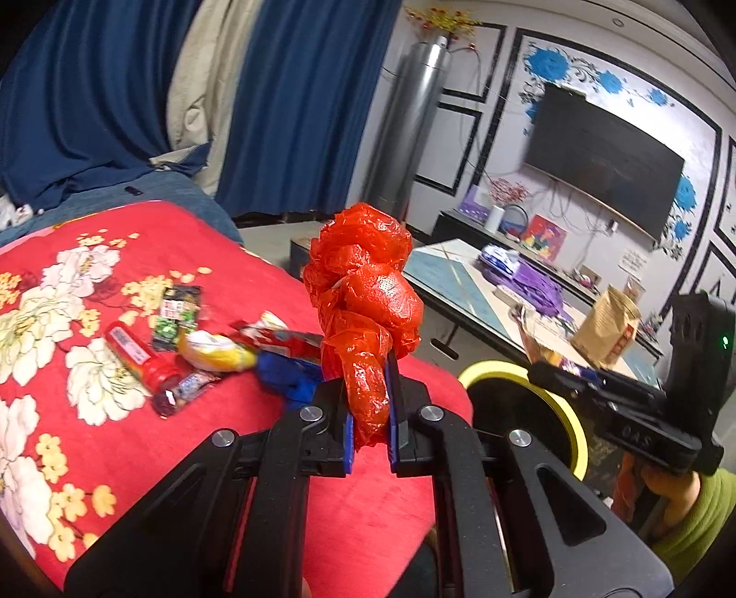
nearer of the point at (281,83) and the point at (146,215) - The point at (146,215).
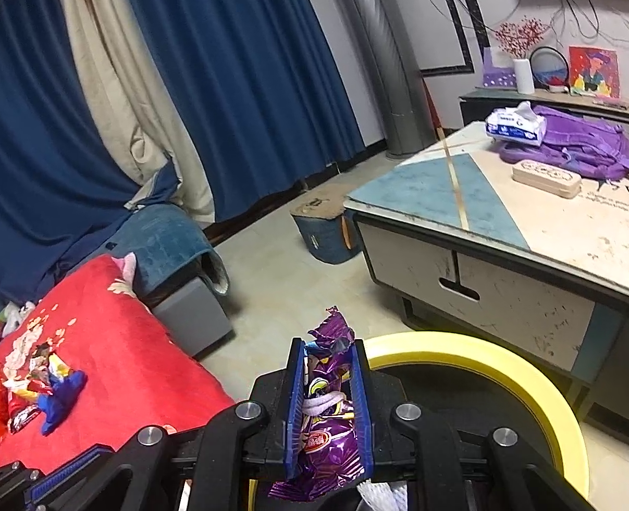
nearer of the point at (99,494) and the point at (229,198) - The point at (99,494).
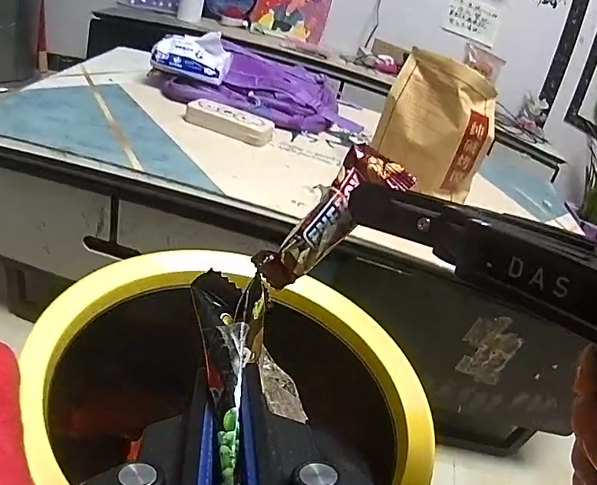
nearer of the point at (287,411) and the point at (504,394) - The point at (287,411).
